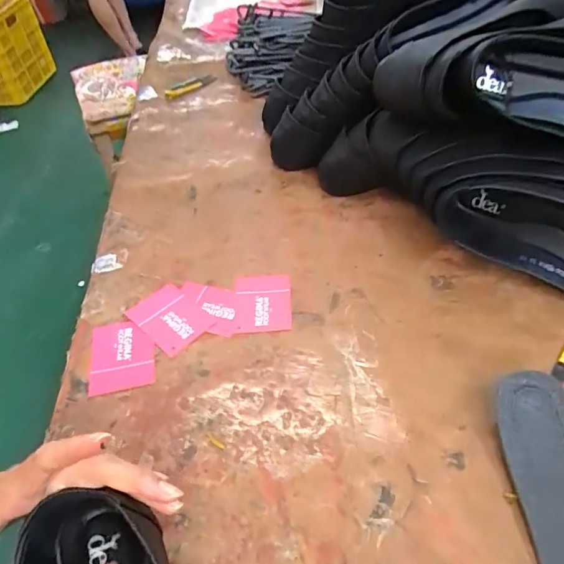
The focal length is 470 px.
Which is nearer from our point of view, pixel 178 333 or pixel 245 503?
pixel 245 503

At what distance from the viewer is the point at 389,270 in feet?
1.569

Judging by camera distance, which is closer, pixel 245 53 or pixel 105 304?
pixel 105 304

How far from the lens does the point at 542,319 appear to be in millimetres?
415

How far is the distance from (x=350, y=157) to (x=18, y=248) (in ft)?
5.469

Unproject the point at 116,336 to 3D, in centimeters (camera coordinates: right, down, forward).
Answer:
(-15.5, 5.1, 43.7)

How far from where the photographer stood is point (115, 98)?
3.999 feet

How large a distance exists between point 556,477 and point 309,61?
547 mm

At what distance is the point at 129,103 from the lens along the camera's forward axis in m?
1.201

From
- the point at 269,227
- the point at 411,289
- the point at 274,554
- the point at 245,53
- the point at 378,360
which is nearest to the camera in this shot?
the point at 274,554

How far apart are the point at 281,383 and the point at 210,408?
0.204 feet

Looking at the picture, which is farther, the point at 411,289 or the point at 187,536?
the point at 411,289

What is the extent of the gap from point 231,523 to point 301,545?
0.050 meters

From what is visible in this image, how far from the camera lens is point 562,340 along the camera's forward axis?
398 mm

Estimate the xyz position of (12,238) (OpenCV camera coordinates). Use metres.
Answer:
(-1.045, -0.170, 1.807)

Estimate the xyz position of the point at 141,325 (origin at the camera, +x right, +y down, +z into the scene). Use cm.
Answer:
(-13.4, 4.1, 44.6)

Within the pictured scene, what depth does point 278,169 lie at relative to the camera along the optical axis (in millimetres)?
620

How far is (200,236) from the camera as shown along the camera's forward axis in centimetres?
53.6

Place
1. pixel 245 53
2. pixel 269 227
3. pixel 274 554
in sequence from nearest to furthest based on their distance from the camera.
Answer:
1. pixel 274 554
2. pixel 269 227
3. pixel 245 53

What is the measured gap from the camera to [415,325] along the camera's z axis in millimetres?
426

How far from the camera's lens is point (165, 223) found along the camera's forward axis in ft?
1.829

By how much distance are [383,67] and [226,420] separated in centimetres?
36.4

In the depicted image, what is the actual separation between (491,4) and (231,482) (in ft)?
1.789
